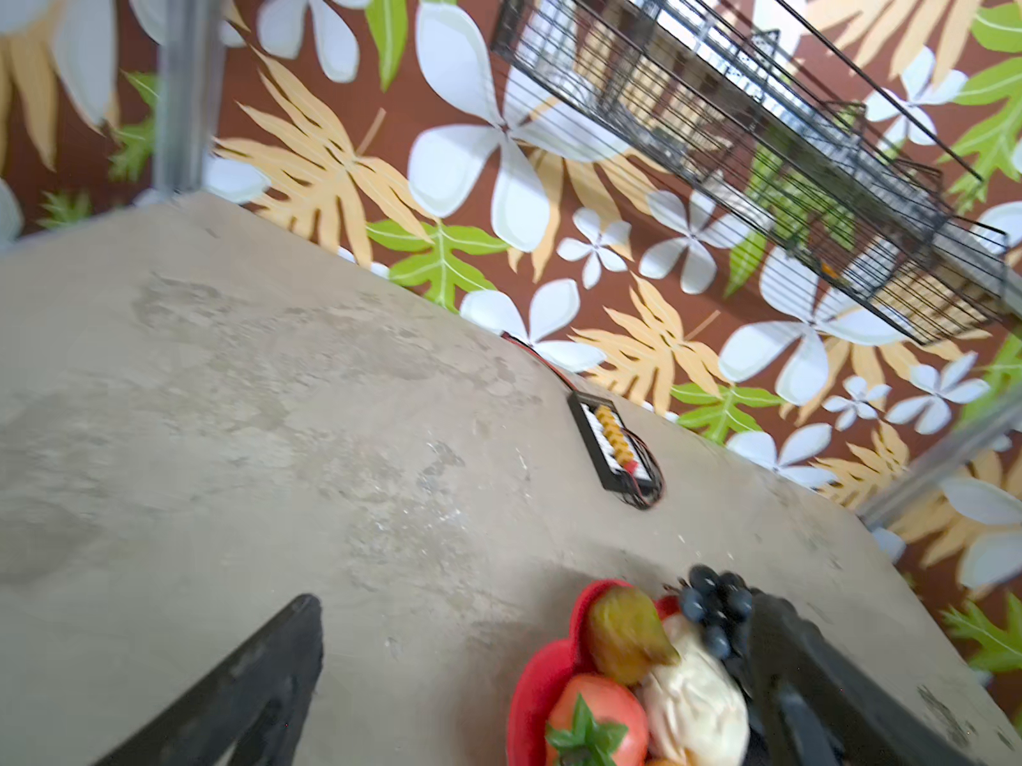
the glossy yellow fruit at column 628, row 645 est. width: 5 cm.
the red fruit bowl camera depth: 25 cm.
